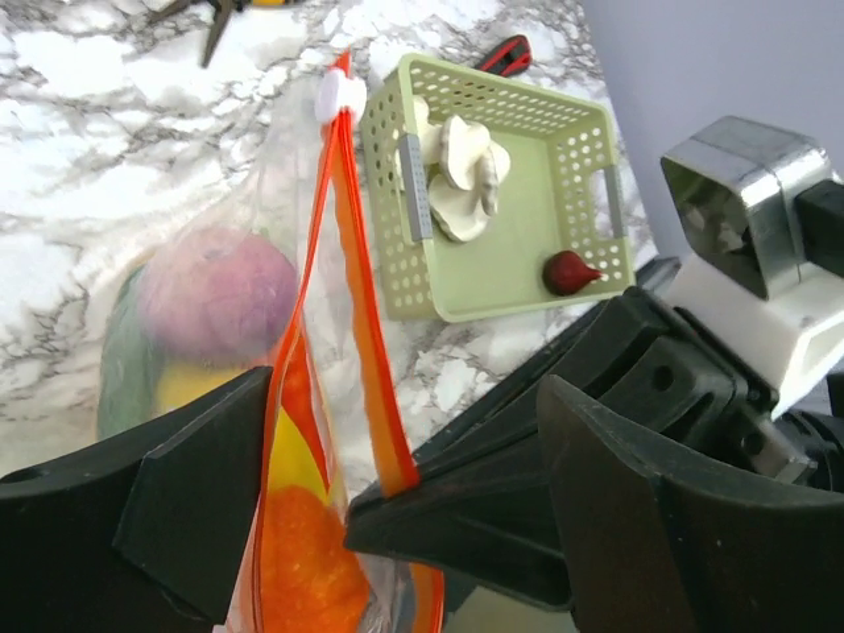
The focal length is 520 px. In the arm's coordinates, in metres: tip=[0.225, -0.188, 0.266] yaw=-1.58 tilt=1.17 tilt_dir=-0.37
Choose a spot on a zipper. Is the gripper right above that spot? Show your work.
Zipper: at (376, 369)
Where the gripper would land: (366, 390)
Gap right in the image: about 0.003 m
Gap up in the image: about 0.006 m
Image right, in the arm's axes = (cos(yaw), sin(yaw)) = (cos(-1.58), sin(-1.58)) = (-0.009, -1.000)
Image up, in the arm's axes = (-sin(yaw), cos(yaw)) = (1.000, -0.009)
Move = gap right * image right + gap up * image up = 0.003 * (-0.009, -1.000) + 0.006 * (1.000, -0.009) = (0.006, -0.003) m
Goal = tip + move = (0.225, -0.188) + (0.006, -0.003) = (0.231, -0.191) m
Distance to move = sqrt(0.006^2 + (-0.003)^2) = 0.007 m
Lined up (within 0.02 m)? 0.007 < 0.02, so yes
